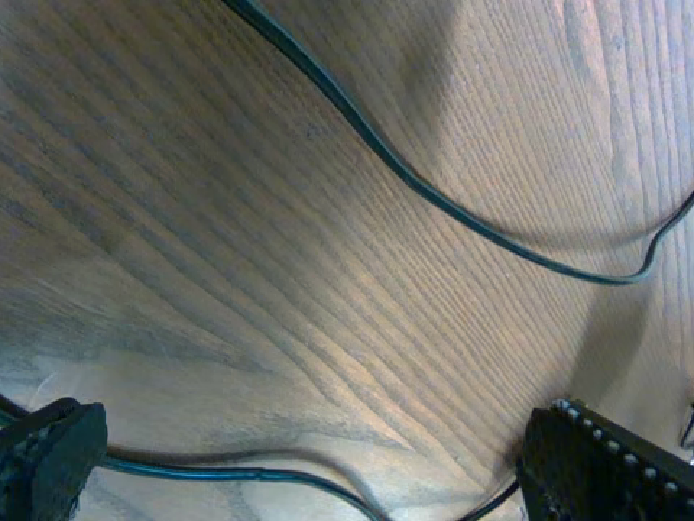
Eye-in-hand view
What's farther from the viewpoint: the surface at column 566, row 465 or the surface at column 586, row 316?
the surface at column 586, row 316
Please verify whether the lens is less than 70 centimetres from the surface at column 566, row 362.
yep
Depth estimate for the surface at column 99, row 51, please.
roughly 10.8 centimetres
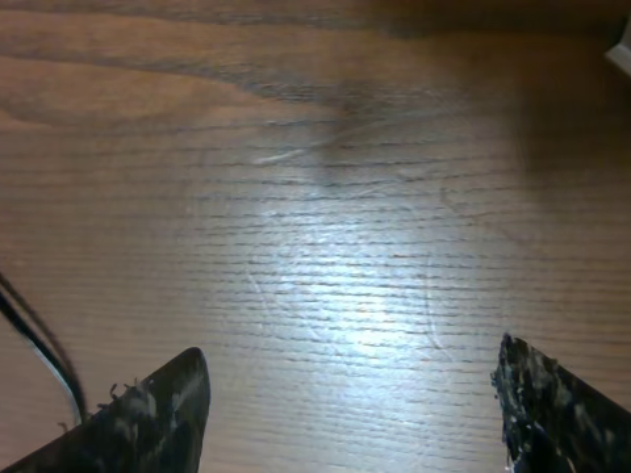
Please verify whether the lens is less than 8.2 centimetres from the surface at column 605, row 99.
nope
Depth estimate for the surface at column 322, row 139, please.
roughly 12.8 centimetres
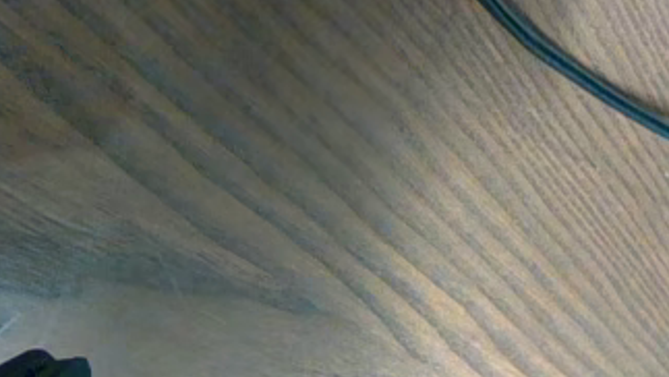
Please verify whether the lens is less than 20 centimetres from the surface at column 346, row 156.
yep
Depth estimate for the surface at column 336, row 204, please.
roughly 16.3 centimetres
